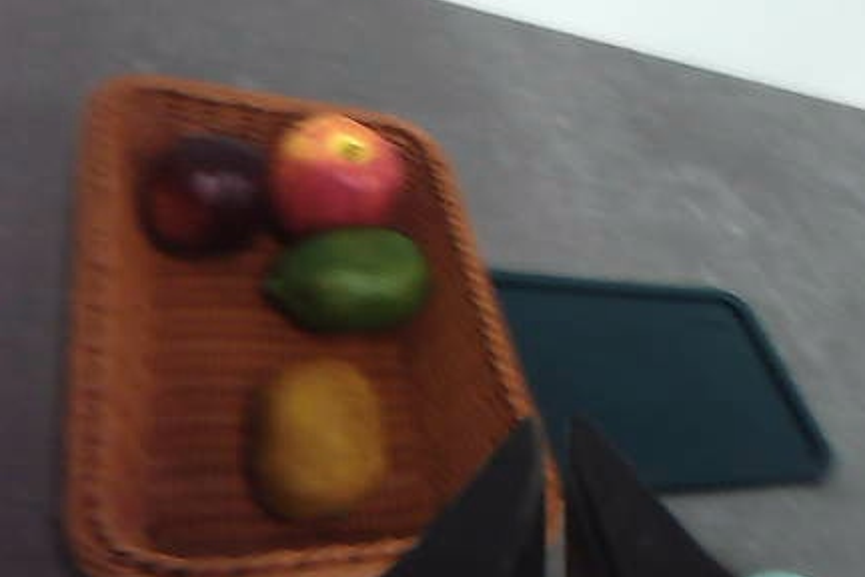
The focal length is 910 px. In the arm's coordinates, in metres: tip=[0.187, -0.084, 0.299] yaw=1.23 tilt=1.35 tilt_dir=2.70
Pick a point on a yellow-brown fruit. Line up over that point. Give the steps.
Yellow-brown fruit: pixel (321, 439)
Where the gripper would land: below the picture
Offset right in the picture ≈ -0.013 m
Offset up in the picture ≈ 0.181 m
Picture right, in the arm's axes = (cos(yaw), sin(yaw)) = (cos(1.23), sin(1.23)) = (0.334, 0.942)
Picture up, in the arm's axes = (-sin(yaw), cos(yaw)) = (-0.942, 0.334)
Move = offset right × picture right + offset up × picture up = -0.013 × (0.334, 0.942) + 0.181 × (-0.942, 0.334) = (-0.175, 0.048) m
Target = tip + move = (0.187, -0.084) + (-0.175, 0.048) = (0.012, -0.036) m
Distance to move = √((-0.175)² + 0.048²) = 0.181 m
Lined up before moving (within 0.02 m)? 0.181 ≥ 0.02, so no
